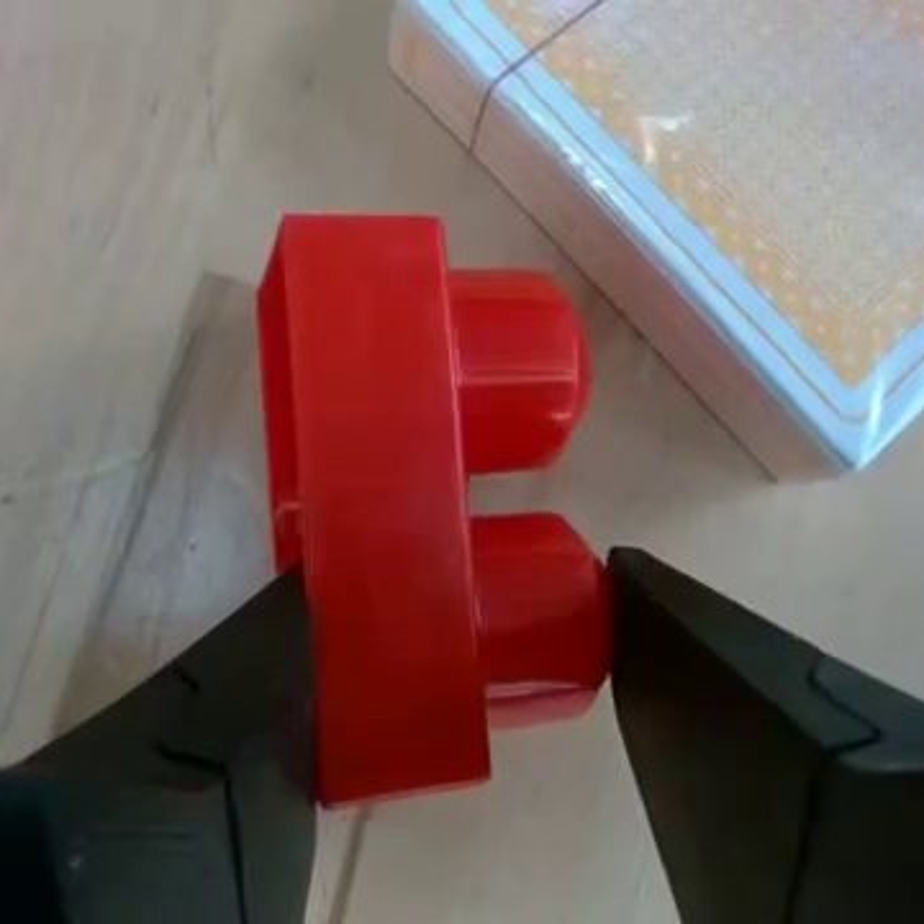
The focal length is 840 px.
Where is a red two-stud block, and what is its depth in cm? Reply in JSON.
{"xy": [422, 358], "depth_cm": 9.3}
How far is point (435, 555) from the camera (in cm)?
9.0
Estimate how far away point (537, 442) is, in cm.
10.1
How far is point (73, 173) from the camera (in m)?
0.123
